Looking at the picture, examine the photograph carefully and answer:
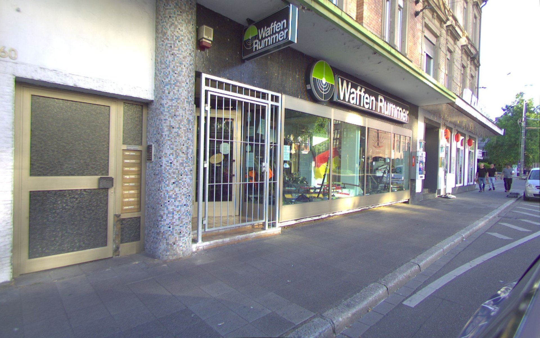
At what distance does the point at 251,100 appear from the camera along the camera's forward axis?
4.97m

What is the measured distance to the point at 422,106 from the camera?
11169 mm

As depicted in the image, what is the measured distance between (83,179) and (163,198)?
41.3 inches

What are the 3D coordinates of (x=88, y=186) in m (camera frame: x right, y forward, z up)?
(-2.39, 3.76, -0.27)

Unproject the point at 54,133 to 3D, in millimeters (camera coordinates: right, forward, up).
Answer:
(-2654, 3503, 393)

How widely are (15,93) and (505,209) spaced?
13.6m

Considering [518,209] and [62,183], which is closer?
[62,183]

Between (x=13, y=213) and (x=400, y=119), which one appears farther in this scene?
(x=400, y=119)

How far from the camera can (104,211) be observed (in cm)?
393

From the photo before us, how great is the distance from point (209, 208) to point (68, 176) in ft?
8.99

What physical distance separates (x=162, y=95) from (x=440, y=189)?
1378cm

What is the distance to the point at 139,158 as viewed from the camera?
13.8 ft

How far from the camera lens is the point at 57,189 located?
351cm

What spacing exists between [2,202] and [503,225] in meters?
10.0

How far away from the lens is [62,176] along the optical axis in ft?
11.7

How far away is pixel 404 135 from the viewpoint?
420 inches

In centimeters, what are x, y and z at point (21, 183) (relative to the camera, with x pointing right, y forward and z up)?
(-290, 330, -20)

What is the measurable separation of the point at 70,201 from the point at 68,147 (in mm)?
676

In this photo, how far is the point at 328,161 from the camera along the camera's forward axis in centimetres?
679

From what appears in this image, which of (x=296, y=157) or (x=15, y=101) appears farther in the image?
(x=296, y=157)

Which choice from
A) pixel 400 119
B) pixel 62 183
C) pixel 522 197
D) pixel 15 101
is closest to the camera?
pixel 15 101

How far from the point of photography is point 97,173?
377 cm

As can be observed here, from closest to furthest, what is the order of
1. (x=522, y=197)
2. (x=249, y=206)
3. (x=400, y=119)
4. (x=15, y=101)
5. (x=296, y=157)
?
(x=15, y=101)
(x=249, y=206)
(x=296, y=157)
(x=400, y=119)
(x=522, y=197)
